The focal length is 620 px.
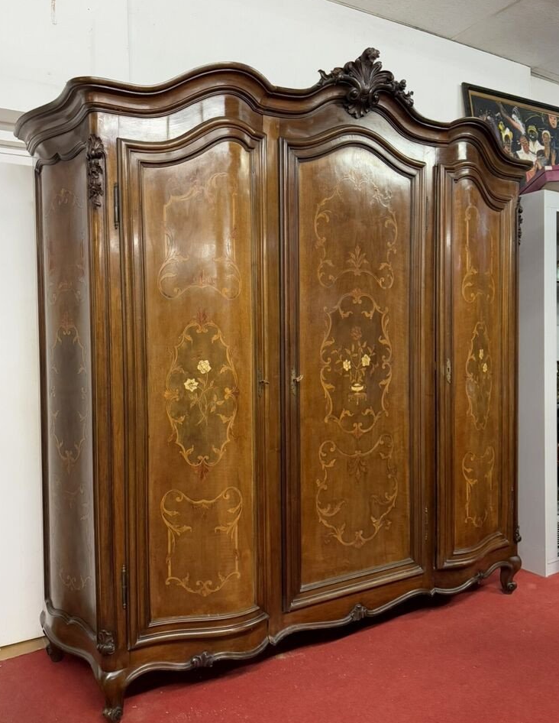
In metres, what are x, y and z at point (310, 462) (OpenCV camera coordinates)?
(0.11, 0.36, 2.24)

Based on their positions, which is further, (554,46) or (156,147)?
(554,46)

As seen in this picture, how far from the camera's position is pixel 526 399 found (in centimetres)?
305

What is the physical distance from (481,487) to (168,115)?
6.27ft

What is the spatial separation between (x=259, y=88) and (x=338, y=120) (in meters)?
0.35

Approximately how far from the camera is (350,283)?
7.45ft

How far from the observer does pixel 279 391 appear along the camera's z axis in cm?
216

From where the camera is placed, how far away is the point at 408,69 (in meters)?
3.13

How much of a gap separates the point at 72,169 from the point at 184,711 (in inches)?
68.9

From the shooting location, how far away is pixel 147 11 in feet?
8.14

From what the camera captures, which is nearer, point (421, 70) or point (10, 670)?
point (10, 670)

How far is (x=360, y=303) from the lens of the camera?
2.30 meters

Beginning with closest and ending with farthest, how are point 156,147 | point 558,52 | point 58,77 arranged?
point 156,147
point 58,77
point 558,52

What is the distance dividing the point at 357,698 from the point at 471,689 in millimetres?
384

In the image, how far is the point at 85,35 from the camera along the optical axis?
2.36m

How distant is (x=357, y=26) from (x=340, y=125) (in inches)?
41.7

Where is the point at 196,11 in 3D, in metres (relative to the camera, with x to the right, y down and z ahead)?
(-0.34, -1.44, 2.58)

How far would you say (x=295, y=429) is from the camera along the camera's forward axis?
2.19m

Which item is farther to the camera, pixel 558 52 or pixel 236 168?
pixel 558 52

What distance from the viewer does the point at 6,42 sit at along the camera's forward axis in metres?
2.24

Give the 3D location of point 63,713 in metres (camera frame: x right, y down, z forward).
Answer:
(-0.68, 1.10, 1.96)

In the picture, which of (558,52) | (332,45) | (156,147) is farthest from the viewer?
(558,52)

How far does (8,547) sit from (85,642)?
577 mm
